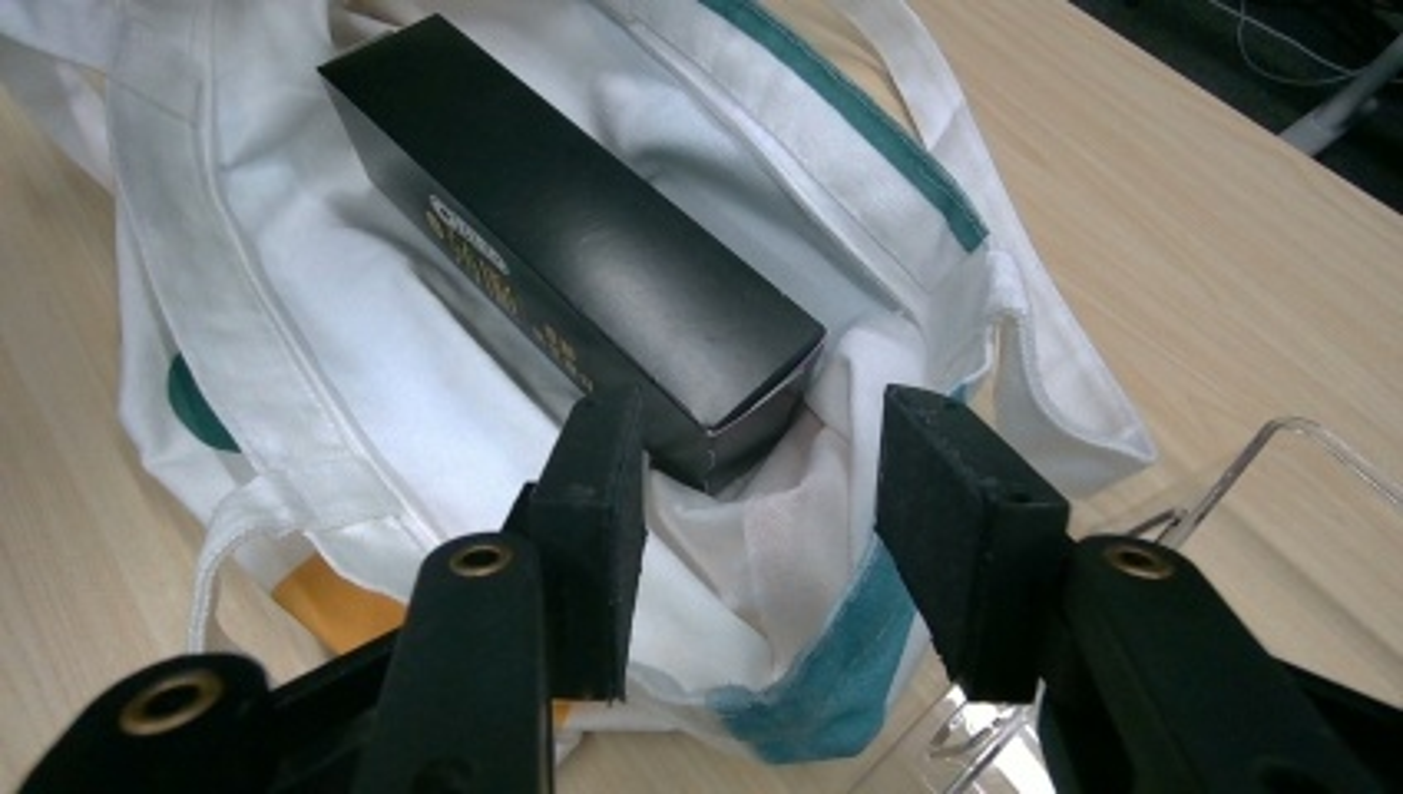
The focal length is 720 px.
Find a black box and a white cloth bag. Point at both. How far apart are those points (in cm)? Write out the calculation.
Black box: pixel (627, 289), depth: about 20.5 cm
White cloth bag: pixel (392, 438), depth: about 21.4 cm
Offset across the image: about 8.3 cm
Depth offset = 21.4 - 20.5 = 0.9 cm
Total distance = sqrt(offset across the image^2 + depth offset^2) = sqrt(8.3^2 + 0.9^2) = 8.3 cm
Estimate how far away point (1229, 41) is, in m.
1.467
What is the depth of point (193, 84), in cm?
26.6
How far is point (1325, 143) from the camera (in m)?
1.291
